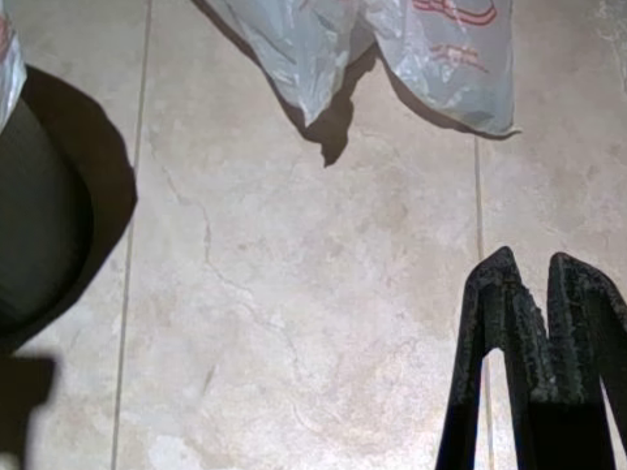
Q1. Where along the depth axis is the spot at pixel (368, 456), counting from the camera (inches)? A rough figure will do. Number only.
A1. 26

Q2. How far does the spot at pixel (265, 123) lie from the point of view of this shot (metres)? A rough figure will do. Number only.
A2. 0.80

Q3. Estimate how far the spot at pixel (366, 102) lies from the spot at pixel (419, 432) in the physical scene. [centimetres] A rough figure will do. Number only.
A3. 31

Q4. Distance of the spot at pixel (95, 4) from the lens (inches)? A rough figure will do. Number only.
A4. 34

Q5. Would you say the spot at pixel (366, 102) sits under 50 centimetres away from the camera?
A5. No.

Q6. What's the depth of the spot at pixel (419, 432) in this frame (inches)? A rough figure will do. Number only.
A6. 26

